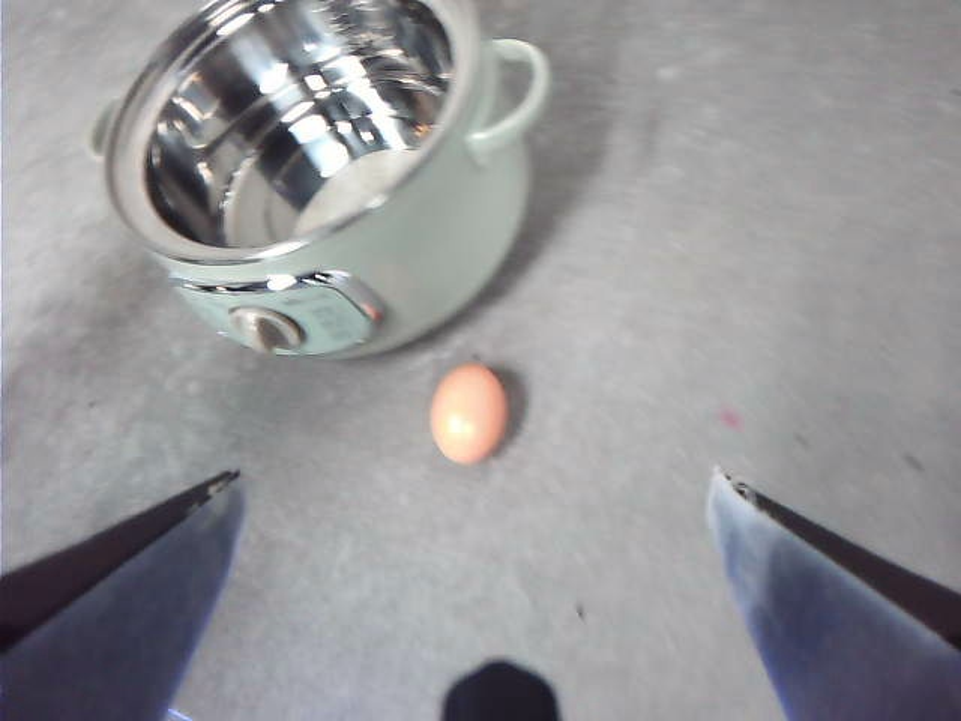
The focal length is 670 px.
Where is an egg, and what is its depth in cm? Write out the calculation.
Position in the image: (469, 412)
Opposite edges: (469, 364), (469, 464)
Span in pixels = 464 - 364 = 100 px
True span ≈ 5.9 cm
Distance from the camera = focal length · true span / span in pixels = 670 · 5.9 / 100 = 39.5 cm
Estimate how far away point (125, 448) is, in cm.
47.8
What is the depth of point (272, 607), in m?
0.400
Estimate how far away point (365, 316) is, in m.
0.374
